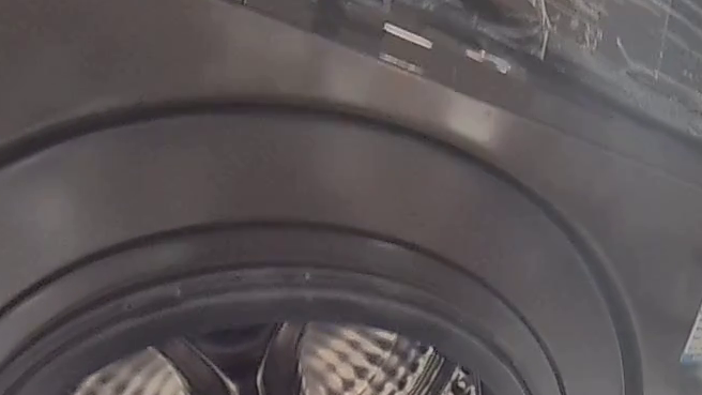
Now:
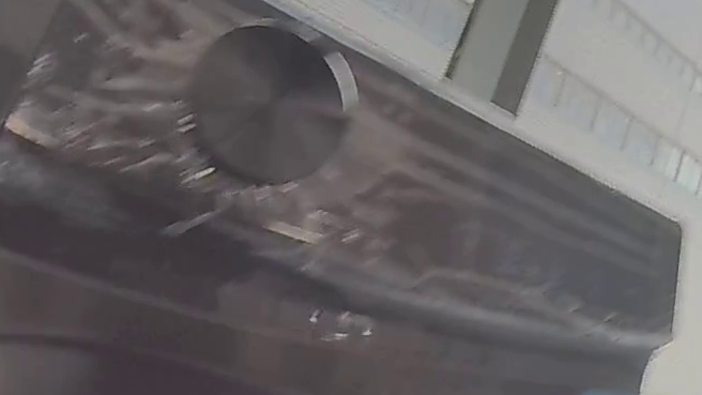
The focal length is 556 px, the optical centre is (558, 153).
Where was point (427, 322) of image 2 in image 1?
[625, 117]
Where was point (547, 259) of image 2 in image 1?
out of view
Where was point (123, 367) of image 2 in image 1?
[366, 137]
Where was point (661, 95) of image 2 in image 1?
out of view
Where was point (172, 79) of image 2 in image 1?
out of view
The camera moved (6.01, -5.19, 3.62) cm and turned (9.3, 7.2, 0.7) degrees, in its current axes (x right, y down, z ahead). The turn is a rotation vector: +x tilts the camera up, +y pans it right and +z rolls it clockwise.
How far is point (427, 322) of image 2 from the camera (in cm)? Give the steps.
In image 1: (625, 117)
Lens distortion: too large to triangulate
Estimated depth ≈ 25.2 cm
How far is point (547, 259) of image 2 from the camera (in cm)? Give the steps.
In image 1: out of view, so can't triangulate
Estimated depth ≈ 30.1 cm
